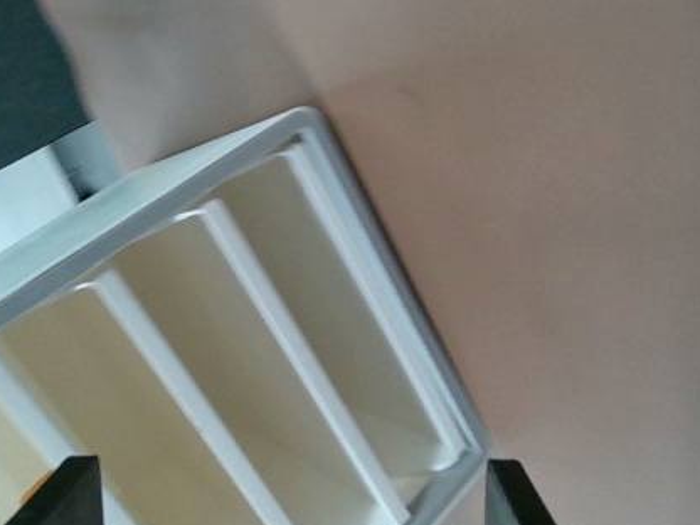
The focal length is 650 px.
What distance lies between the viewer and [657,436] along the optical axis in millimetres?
332

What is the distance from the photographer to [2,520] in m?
0.408

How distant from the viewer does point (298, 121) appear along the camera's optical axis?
1.228 feet

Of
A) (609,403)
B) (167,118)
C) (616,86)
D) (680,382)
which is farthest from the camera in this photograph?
(167,118)

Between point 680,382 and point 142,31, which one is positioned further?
point 142,31

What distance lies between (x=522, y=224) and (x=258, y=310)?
0.157 metres

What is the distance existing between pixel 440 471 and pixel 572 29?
0.330m

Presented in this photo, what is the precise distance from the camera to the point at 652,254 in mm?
269

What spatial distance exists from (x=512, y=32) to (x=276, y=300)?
19.6 cm

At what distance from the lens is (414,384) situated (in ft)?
1.464

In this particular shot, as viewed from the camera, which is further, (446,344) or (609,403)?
(446,344)

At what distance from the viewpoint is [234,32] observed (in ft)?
1.336

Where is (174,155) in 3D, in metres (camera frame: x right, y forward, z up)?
(-0.164, 0.603, 0.100)

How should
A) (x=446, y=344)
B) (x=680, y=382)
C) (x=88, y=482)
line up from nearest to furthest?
(x=88, y=482), (x=680, y=382), (x=446, y=344)

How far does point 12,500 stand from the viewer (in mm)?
416

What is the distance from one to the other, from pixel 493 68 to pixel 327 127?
14.0 centimetres

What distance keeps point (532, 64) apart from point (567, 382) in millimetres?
184

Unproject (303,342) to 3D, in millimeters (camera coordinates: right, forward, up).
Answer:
(-28, 389, -47)

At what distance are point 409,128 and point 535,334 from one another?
0.429 feet

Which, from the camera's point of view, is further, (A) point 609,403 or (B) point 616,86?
(A) point 609,403

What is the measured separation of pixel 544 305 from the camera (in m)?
0.338

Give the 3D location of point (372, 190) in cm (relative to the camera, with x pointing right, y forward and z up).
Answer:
(1.4, 39.5, 4.3)

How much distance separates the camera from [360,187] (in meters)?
0.404
